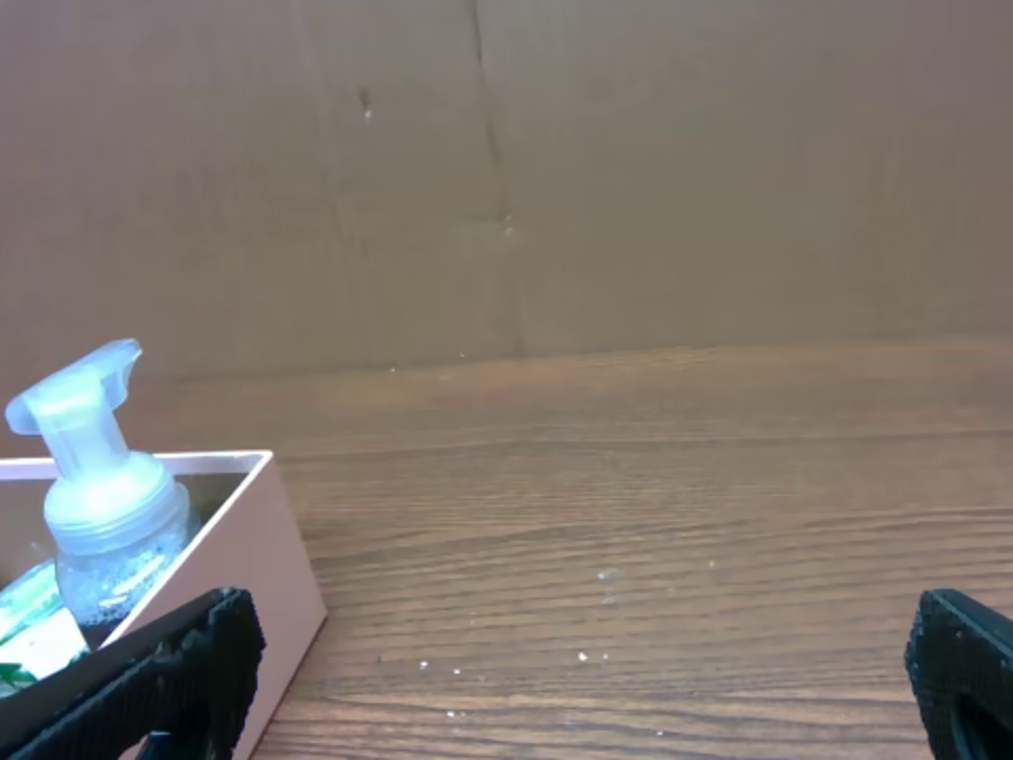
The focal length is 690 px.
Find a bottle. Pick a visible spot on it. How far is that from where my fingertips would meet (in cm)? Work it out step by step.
Where the fingertips would meet: pixel (572, 628), depth ≈ 9.5 cm
Bottle: pixel (106, 507), depth ≈ 24.6 cm
Forward = object depth - fingertip depth = 24.6 - 9.5 = 15.1 cm
Right of the fingertips ≈ -16.9 cm
Down from the fingertips ≈ 1.2 cm
Straight-line distance = sqrt(forward^2 + right^2 + down^2) = sqrt(15.1^2 + (-16.9)^2 + 1.2^2) = 22.7 cm
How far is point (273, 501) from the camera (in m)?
0.313
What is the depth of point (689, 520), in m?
0.404
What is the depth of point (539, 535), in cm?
40.5
